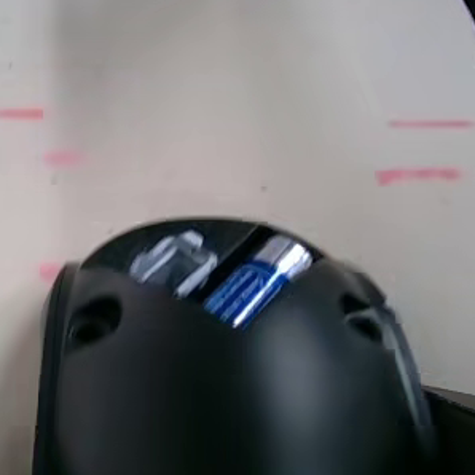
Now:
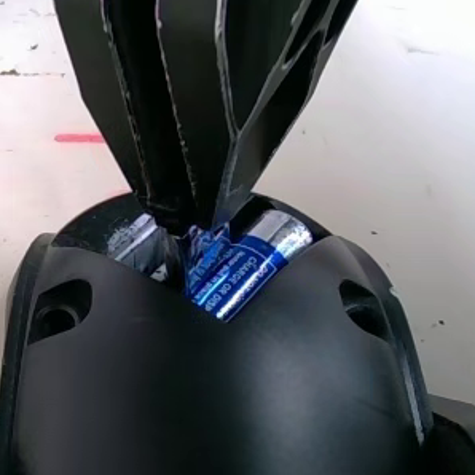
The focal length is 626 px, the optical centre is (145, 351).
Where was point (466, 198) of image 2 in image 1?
[346, 161]
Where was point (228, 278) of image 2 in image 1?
moved
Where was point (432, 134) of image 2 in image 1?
[323, 112]
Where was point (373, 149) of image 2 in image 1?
[271, 122]
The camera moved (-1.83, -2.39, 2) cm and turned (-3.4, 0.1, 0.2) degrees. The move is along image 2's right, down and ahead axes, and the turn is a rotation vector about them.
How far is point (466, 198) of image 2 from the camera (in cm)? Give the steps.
In image 1: (346, 161)
Lens distortion: small
With the camera's turn undone = (346, 161) rotated by (3.4, -0.1, -0.2) degrees = (348, 119)
Parallax in x = 348 - 466 = -118 px
Pixels from centre = 348 - 145 = 203 px
Depth = (focal length × move right - pixels from centre × move ahead) / parallax = (626 × (-1.83) - 203 × 2) / (-118) = (-1145.58 - 406) / (-118) = -1551.58 / (-118) = 13.1 cm
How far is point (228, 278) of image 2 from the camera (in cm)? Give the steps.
In image 1: it moved, so can't triangulate
Estimated depth ≈ 8.6 cm
